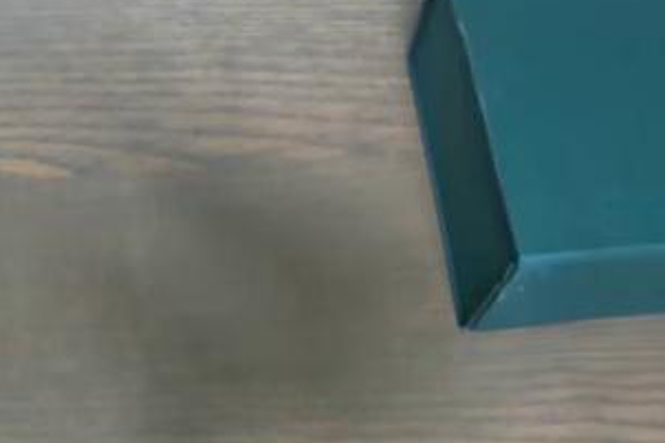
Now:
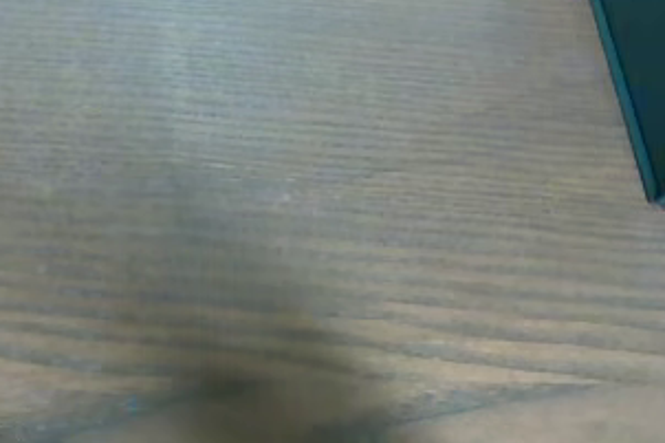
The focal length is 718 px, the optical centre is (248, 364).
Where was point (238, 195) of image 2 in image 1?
[187, 355]
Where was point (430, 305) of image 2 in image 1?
[311, 420]
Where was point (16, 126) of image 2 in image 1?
[42, 322]
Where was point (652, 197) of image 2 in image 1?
[461, 324]
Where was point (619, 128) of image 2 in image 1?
[443, 272]
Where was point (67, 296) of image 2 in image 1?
[87, 438]
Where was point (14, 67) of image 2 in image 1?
[35, 277]
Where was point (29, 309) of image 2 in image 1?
out of view
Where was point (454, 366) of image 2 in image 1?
out of view
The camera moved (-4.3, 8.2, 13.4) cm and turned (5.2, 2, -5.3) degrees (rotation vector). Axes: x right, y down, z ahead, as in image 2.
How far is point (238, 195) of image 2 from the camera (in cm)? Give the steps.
In image 1: (187, 355)
Lens distortion: small
Without the rotation = (187, 355) rotated by (-5.2, -2, 5.3) degrees = (160, 413)
Disparity in y = 413 − 195 = 218 px
Pixels from centre = 413 − 364 = 49 px
Depth = (focal length × move down − pixels from centre × move ahead) / disparity = (718 × 8.2 − 49 × 13.4) / 218 = (5887.6 − 656.6) / 218 = 5231 / 218 = 24.0 cm
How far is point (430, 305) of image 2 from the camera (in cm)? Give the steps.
In image 1: (311, 420)
Lens distortion: small
Without the rotation = (311, 420) rotated by (-5.2, -2, 5.3) degrees = (278, 490)
Disparity in y = 490 − 305 = 185 px
Pixels from centre = 490 − 364 = 126 px
Depth = (focal length × move down − pixels from centre × move ahead) / disparity = (718 × 8.2 − 126 × 13.4) / 185 = (5887.6 − 1688.4) / 185 = 4199.2 / 185 = 22.7 cm
